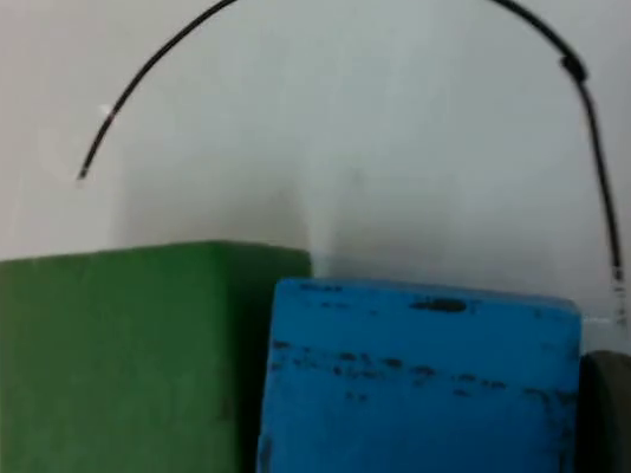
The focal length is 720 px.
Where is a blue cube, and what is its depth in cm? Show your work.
Location: (423, 389)
Edge pixels: (266, 375), (578, 383)
Size in the image = √((578 − 266)² + (383 − 375)²) = 312 px
True size ≈ 4.9 cm
Depth = focal length × true size ÷ size in the image = 720 × 4.9 ÷ 312 = 11.3 cm
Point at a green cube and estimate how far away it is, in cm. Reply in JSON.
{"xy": [116, 365], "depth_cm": 12.9}
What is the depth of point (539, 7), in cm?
16.9
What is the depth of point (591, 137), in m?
0.162
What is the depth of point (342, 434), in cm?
11.5
